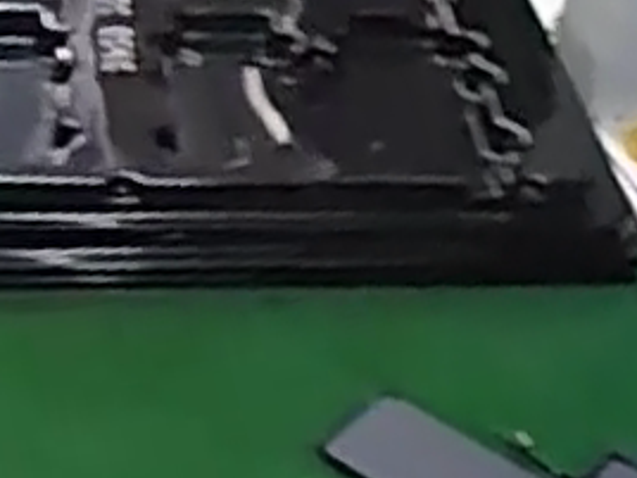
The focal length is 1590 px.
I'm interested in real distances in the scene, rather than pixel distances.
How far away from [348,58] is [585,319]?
0.119 meters

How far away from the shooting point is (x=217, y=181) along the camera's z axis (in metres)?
0.462

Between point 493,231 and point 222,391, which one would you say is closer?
point 222,391

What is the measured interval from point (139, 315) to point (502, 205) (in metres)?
0.112

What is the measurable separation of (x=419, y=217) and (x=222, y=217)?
58 millimetres

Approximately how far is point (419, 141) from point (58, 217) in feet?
0.436

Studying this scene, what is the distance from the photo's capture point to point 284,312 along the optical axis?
47.1cm

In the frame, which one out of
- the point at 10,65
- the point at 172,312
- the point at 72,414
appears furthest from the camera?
the point at 10,65

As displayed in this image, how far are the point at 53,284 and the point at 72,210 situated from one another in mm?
24

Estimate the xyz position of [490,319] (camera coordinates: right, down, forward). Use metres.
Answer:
(0.051, 0.024, 0.479)

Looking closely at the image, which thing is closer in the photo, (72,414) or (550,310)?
(72,414)

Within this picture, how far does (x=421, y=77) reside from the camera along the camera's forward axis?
1.751ft

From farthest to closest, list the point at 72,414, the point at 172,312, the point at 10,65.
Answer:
the point at 10,65
the point at 172,312
the point at 72,414

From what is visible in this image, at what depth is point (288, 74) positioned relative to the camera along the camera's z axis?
1.739ft

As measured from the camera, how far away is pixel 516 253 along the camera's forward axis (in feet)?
1.590

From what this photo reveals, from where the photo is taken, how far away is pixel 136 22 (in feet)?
1.719

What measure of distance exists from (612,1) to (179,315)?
0.574 ft

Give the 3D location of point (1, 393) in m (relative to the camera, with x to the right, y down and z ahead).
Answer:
(-0.086, 0.042, 0.427)

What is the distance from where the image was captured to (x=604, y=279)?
0.491 metres

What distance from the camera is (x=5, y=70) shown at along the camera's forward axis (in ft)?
1.737

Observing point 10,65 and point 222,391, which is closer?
point 222,391

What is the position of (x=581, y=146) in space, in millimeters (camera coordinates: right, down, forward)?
(91, -32, 566)

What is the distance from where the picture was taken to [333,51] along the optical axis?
0.526 metres
